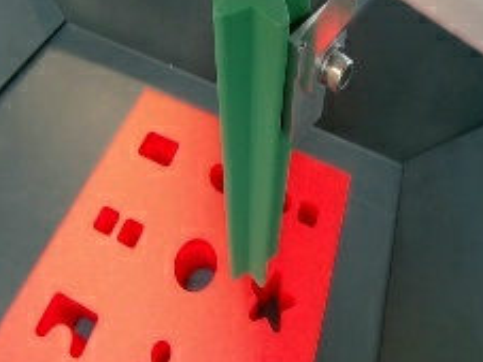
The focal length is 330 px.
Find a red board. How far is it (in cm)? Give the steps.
Location: (120, 322)
Endpoints: (56, 237), (316, 349)
Size in the image = √((316 - 56)² + (349 - 237)²) = 283 px
Real size ≈ 22.8 cm
Depth = focal length × real size / size in the image = 330 × 22.8 / 283 = 26.6 cm
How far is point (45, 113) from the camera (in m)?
0.406
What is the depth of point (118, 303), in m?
0.261
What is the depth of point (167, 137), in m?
0.335
